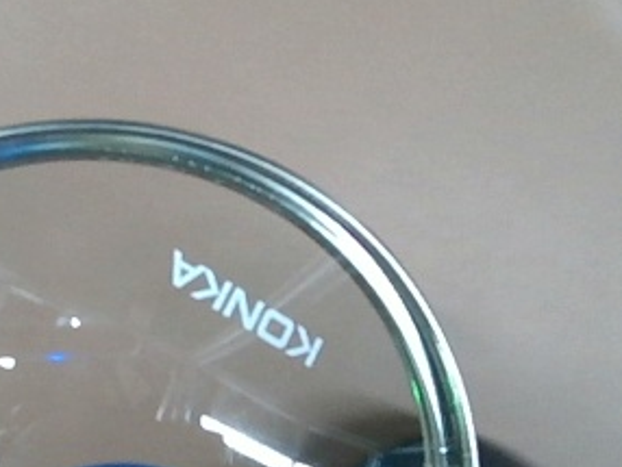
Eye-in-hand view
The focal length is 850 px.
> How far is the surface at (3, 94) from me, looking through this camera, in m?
0.408 m or so.
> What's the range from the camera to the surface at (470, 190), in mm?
I'd estimate 485 mm.
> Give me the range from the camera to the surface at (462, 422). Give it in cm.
19.8 cm.
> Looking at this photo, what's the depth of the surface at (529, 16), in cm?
Estimated at 48.3 cm.
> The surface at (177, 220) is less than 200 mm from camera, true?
no
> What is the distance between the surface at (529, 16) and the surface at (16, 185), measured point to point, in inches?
It comes to 11.3 in.
